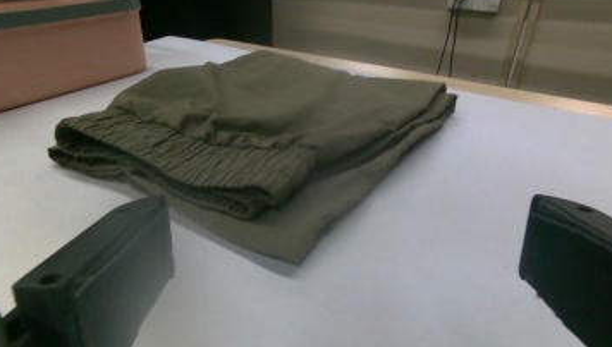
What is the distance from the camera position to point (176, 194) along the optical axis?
0.792 ft

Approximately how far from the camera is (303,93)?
35.6cm

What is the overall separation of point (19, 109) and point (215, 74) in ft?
0.70

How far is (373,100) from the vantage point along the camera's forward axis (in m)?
0.34

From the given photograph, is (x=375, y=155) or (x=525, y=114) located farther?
(x=525, y=114)

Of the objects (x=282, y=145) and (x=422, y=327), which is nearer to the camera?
(x=422, y=327)

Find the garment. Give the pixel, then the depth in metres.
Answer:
[250,133], 0.284 metres

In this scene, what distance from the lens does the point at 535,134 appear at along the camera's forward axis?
322 millimetres

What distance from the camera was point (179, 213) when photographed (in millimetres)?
239

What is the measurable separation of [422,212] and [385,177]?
4.4 cm

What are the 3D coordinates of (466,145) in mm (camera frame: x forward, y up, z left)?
(309, 24, -134)

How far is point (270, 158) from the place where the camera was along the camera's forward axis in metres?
0.24

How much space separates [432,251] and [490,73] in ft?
4.61

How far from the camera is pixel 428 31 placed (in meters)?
1.43

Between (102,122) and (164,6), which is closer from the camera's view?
(102,122)

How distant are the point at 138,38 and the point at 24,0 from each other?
0.513 feet

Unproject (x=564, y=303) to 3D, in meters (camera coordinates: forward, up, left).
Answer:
(0.077, -0.027, -0.055)

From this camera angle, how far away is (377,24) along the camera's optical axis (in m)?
1.51
